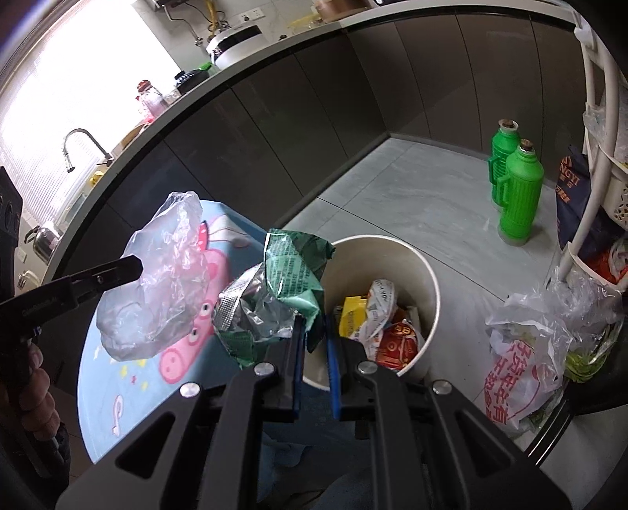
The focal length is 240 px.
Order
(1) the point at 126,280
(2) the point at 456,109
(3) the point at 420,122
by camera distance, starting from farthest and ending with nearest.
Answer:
1. (3) the point at 420,122
2. (2) the point at 456,109
3. (1) the point at 126,280

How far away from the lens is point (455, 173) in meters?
0.924

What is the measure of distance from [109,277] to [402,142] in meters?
1.469

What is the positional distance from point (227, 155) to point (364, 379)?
3.343 feet

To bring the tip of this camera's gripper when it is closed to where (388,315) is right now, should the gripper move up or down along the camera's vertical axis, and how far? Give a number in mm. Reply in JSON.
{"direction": "down", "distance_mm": 38}

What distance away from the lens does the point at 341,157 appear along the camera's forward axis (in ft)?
3.987

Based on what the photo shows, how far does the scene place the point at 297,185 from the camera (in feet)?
3.792

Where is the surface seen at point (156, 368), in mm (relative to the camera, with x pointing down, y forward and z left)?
(117, 200, 171)

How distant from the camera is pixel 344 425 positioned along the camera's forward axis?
586 millimetres

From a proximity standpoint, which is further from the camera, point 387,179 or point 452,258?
point 387,179

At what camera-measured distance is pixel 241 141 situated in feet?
2.920

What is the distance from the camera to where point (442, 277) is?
0.708 m

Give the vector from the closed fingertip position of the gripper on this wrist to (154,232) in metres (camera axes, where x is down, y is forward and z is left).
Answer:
(-0.062, 0.050, 0.144)

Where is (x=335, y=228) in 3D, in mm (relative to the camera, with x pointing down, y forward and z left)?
(-143, 1056, -90)

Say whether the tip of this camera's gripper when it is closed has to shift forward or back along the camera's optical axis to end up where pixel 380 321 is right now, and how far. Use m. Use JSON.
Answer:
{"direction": "forward", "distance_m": 0.179}

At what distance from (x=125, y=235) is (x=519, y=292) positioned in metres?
1.452

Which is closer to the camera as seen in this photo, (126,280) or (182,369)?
(126,280)

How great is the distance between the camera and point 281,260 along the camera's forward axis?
0.427ft

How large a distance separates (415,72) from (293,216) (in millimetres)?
964

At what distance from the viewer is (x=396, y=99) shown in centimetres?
101.6

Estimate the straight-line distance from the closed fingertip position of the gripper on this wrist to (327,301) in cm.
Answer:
25.4

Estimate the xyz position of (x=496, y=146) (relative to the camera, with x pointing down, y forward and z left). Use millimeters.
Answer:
(-364, 543, -580)

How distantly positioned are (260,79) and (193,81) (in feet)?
1.330

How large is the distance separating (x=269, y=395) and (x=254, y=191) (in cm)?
107.0

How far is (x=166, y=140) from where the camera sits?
0.714 m

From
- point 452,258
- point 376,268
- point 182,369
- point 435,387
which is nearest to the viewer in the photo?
point 435,387

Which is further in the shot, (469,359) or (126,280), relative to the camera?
(469,359)
